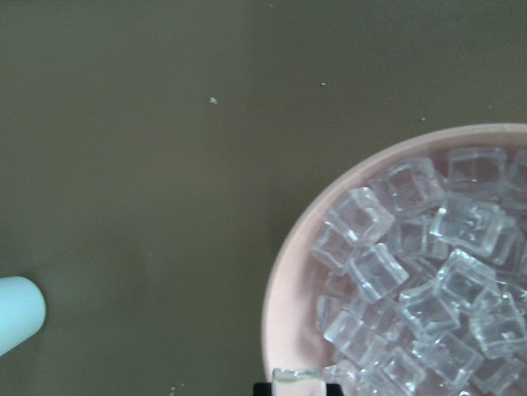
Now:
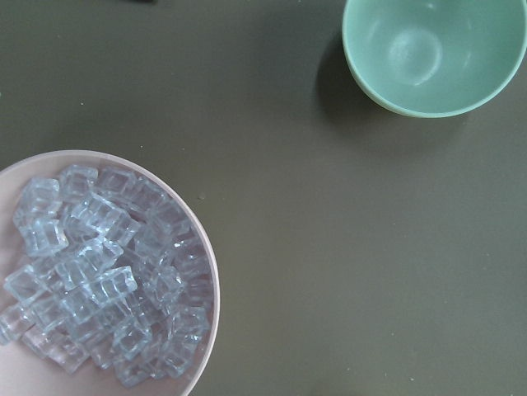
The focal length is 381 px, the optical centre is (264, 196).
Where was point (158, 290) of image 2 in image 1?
out of view
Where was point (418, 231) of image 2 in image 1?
out of view
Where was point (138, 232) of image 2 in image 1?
[524, 238]
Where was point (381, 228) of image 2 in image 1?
out of view
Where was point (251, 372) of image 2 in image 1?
out of view
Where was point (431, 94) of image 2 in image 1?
out of view
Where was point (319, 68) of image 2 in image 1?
out of view
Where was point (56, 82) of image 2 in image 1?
[282, 67]
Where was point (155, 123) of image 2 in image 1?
[434, 81]
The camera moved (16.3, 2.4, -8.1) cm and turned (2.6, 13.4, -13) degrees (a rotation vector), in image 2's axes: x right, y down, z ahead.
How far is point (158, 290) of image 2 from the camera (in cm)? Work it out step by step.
Match in image 1: out of view, so can't triangulate
Estimated depth ≈ 29.0 cm
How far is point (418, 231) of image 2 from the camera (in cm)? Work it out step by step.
Match in image 1: out of view, so can't triangulate
Estimated depth ≈ 33.3 cm
